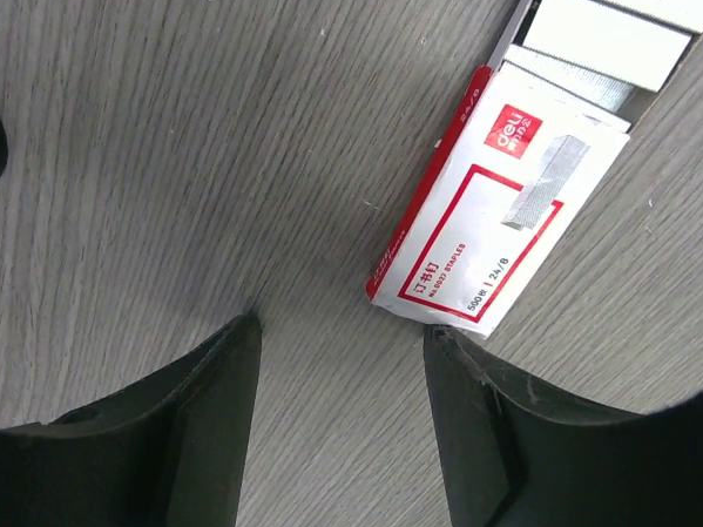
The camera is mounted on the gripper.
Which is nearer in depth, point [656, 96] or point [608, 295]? point [656, 96]
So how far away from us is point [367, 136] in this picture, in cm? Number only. 11.9
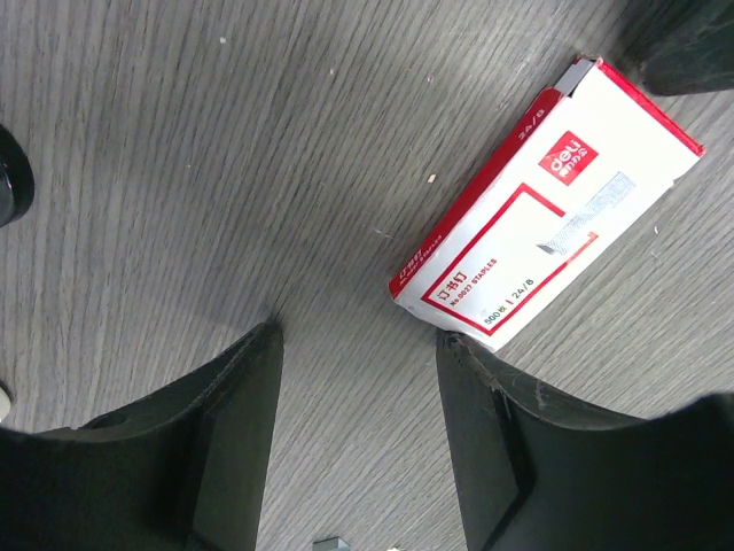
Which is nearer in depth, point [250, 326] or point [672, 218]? point [672, 218]
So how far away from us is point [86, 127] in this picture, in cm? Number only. 11.4
